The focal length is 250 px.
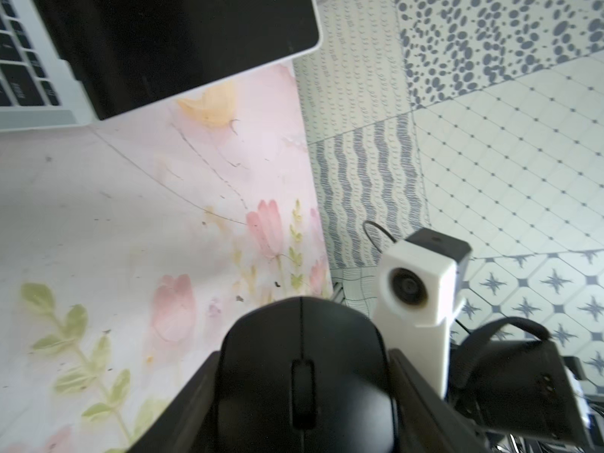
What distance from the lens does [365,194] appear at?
0.700m

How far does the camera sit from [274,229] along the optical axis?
0.476m

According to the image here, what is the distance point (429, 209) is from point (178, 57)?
1.987 ft

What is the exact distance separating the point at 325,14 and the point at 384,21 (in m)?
0.165

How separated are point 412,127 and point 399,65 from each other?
0.146 meters

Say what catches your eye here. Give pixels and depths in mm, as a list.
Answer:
- dark grey wireless mouse (301, 333): 81 mm

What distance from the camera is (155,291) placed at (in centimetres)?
26.3

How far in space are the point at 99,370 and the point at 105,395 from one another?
2.0cm

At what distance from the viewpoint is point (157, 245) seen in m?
0.272

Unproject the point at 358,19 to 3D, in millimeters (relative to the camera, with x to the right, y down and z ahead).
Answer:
(147, -501, 642)

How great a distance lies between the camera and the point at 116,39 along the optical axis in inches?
8.17

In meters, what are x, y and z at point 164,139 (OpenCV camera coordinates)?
(-0.158, -0.095, 0.294)

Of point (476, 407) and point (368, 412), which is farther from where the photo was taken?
point (476, 407)

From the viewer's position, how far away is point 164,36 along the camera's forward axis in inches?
8.12

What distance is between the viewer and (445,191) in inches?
24.07

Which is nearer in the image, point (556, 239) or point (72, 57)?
point (72, 57)

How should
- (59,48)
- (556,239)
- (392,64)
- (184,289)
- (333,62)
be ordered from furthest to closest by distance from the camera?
(333,62) > (392,64) > (556,239) > (184,289) > (59,48)

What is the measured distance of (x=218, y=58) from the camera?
21.1 cm
